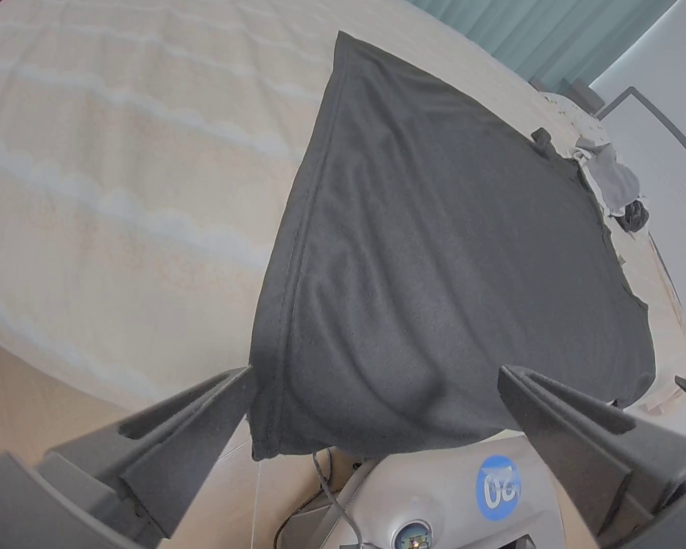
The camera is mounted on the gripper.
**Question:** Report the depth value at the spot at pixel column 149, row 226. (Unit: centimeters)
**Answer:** about 11.1 centimeters

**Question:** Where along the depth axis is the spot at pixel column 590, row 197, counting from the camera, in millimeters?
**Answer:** about 417 millimeters

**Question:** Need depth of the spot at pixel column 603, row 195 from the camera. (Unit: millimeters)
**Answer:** about 462 millimeters

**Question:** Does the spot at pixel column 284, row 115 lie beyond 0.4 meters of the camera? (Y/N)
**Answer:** N

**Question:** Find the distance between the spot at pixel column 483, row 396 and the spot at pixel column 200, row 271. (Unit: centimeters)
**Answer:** about 17.6 centimeters

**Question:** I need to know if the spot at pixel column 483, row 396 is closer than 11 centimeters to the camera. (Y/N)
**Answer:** N

